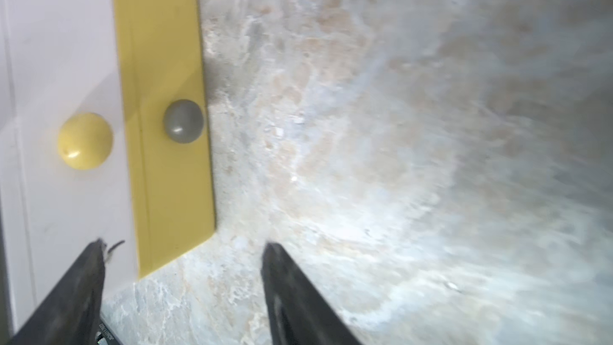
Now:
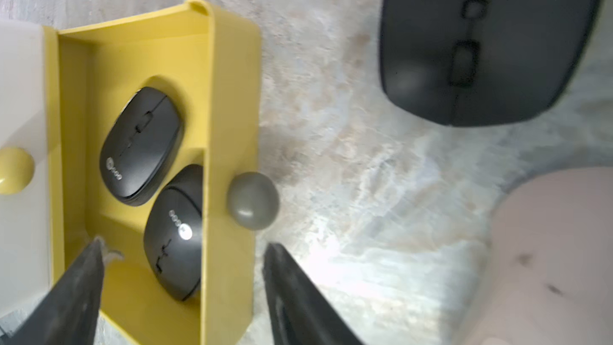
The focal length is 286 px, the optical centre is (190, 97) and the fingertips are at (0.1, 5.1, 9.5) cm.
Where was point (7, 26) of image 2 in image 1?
out of view
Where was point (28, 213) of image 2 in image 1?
[108, 192]
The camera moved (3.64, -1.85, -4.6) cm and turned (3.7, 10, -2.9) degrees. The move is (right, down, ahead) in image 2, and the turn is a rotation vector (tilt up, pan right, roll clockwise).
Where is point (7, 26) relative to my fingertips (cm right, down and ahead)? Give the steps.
In image 1: out of view, so can't triangulate
Estimated depth ≈ 20.0 cm
Right of the camera ≈ -12.8 cm
Down from the camera ≈ -4.6 cm
From the fingertips = (right, down, depth) - fingertips = (-12.8, -4.6, 20.0) - (0.1, 5.1, 9.5) = (-12.9, -9.7, 10.5) cm
Would the fingertips close on that exact spot? no
